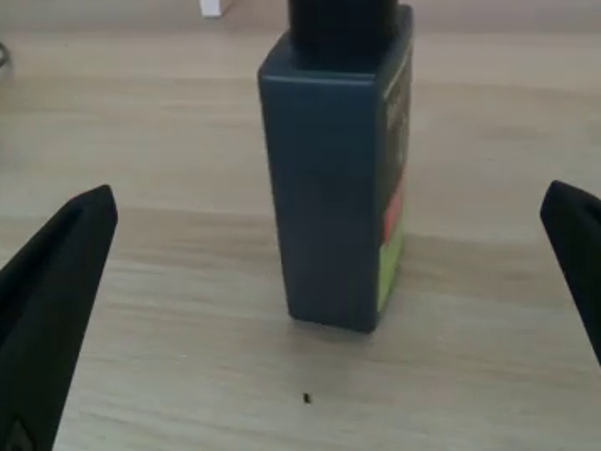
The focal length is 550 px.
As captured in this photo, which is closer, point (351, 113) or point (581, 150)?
point (351, 113)

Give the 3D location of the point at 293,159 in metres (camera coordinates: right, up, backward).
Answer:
(-0.002, 0.019, -0.163)

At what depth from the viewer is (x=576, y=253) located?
4.23 inches

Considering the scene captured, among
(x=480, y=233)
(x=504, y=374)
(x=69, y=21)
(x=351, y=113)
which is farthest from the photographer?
(x=69, y=21)

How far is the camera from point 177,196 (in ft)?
0.938

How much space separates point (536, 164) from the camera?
0.281 metres

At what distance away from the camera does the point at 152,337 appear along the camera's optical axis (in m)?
0.216

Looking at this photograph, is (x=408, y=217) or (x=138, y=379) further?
(x=408, y=217)

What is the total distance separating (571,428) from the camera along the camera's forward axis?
17.4 cm

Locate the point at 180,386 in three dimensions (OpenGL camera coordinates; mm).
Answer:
(-43, -58, -198)

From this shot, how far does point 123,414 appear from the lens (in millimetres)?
191

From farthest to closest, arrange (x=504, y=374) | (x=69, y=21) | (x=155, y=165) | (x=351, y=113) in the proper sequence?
(x=69, y=21) > (x=155, y=165) > (x=504, y=374) > (x=351, y=113)

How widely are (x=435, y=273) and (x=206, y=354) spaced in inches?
3.86

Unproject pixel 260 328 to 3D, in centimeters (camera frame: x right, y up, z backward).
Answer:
(-1.6, -4.1, -21.5)

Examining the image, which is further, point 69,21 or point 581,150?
point 69,21

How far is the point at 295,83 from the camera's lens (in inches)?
5.78

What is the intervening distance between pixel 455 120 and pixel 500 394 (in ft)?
0.592

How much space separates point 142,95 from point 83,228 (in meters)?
0.298

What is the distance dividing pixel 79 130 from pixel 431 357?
10.30 inches

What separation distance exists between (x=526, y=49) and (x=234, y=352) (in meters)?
0.302

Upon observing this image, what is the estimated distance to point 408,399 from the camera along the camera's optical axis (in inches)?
7.35

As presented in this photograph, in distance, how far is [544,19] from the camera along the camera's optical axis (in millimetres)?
413

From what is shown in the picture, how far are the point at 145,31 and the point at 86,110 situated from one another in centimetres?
13.6
